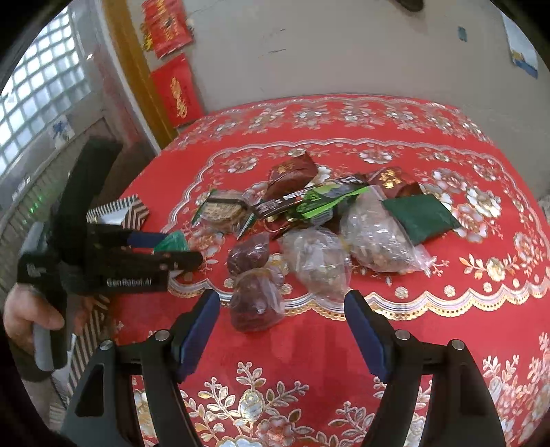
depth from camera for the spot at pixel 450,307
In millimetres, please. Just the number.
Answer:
127
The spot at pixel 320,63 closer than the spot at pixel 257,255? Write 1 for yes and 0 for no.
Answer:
0
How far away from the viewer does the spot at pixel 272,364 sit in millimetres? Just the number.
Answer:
137
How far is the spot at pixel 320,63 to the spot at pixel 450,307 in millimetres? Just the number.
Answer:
615
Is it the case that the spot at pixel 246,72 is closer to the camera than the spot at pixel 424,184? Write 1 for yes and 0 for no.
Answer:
0
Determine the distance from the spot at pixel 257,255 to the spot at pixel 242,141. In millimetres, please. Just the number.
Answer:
297
